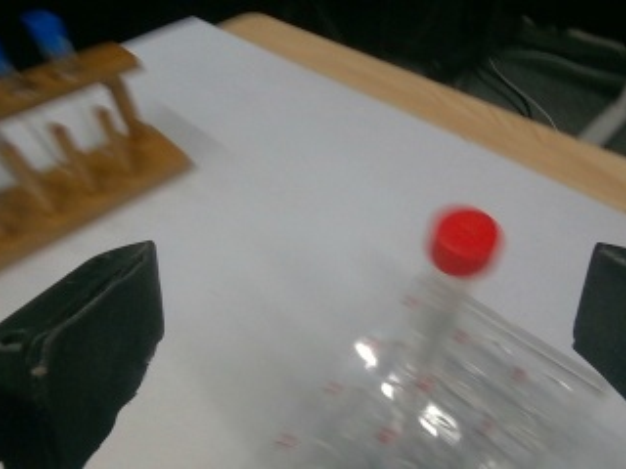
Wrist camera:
How far should the jaws open to grab the red cap?
My estimate is 1.7 centimetres.
Let me know the depth of the red cap.
Its depth is about 12.7 centimetres.
